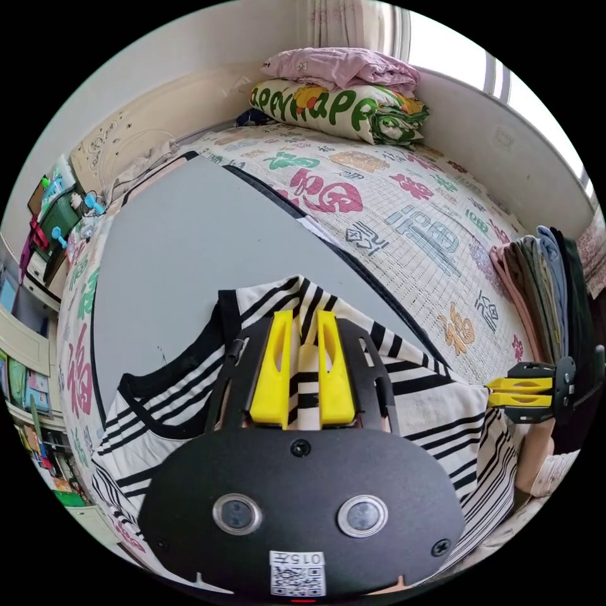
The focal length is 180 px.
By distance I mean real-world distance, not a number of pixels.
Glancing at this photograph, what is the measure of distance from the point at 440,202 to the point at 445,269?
1.420 feet

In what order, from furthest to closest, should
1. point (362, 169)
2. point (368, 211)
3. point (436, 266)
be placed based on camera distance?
point (362, 169), point (368, 211), point (436, 266)

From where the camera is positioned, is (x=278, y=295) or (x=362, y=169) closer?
(x=278, y=295)

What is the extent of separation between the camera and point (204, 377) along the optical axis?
0.843 ft

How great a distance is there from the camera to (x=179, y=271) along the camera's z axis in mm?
360

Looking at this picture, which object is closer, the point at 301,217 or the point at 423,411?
the point at 423,411

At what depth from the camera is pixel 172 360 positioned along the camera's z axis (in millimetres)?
273

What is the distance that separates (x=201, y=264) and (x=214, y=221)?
15.8cm

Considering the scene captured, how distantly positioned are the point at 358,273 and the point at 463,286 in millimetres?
311

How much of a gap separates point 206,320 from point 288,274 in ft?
0.590

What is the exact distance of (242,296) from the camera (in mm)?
301

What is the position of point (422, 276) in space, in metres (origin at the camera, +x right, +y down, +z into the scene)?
(0.280, -0.082, 0.365)

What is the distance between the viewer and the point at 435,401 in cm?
23.5

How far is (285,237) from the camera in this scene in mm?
384

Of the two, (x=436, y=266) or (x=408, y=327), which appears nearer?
(x=408, y=327)

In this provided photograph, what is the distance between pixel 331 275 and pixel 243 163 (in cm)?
79.8

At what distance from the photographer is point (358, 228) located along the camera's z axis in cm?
42.3

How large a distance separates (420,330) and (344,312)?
0.167m

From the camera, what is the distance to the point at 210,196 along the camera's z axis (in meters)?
0.494

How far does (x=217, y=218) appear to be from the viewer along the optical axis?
16.95 inches

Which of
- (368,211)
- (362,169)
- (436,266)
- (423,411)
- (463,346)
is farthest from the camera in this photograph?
(362,169)

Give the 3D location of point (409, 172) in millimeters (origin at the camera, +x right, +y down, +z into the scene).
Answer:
(546, -718, 657)

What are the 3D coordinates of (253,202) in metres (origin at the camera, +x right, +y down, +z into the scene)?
(-0.150, -0.312, 0.450)
